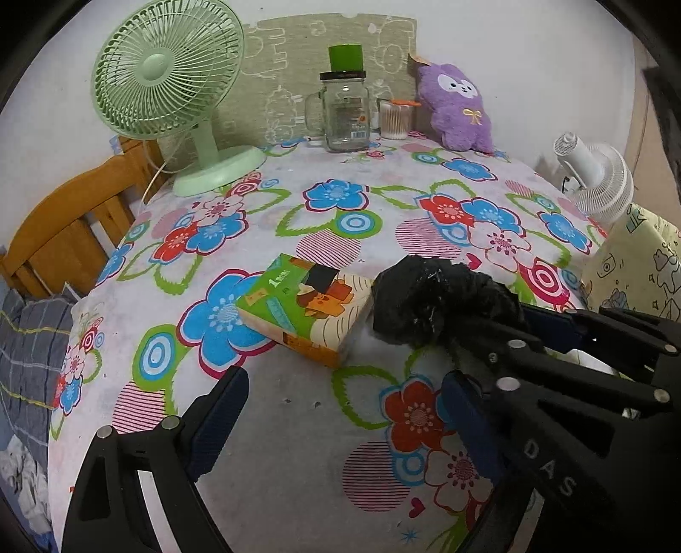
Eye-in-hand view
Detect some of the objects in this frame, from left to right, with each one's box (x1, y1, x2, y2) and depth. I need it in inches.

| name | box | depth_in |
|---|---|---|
| green cardboard box | [235, 254, 372, 368] | 5.6 |
| glass mason jar mug | [305, 71, 370, 152] | 12.3 |
| cotton swab container | [378, 99, 421, 140] | 15.6 |
| purple plush toy | [418, 64, 494, 154] | 14.0 |

